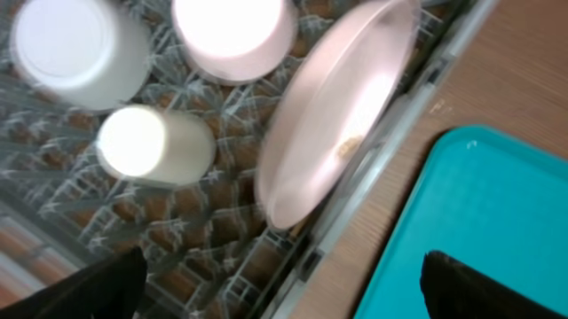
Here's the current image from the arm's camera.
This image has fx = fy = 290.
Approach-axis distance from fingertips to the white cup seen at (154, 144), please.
13.2 cm
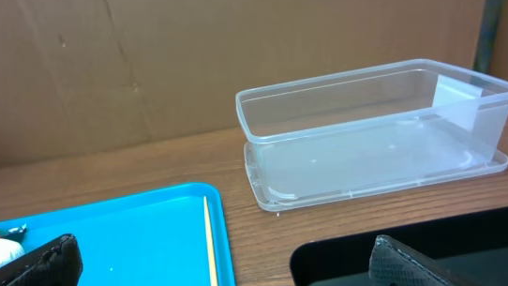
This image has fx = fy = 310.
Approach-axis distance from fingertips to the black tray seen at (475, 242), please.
14.3 cm
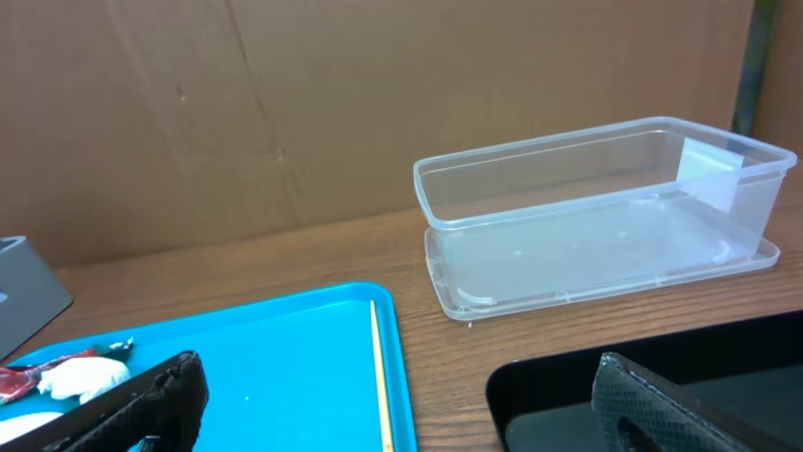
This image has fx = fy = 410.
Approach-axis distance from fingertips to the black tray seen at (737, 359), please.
14.3 cm
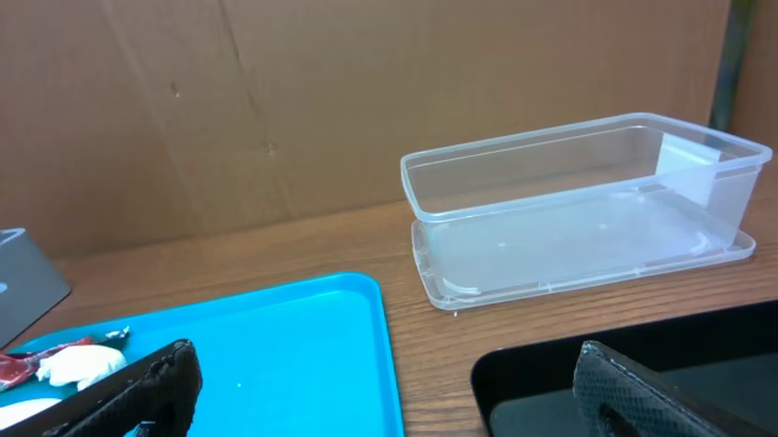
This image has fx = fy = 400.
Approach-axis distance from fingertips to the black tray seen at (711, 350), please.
14.3 cm
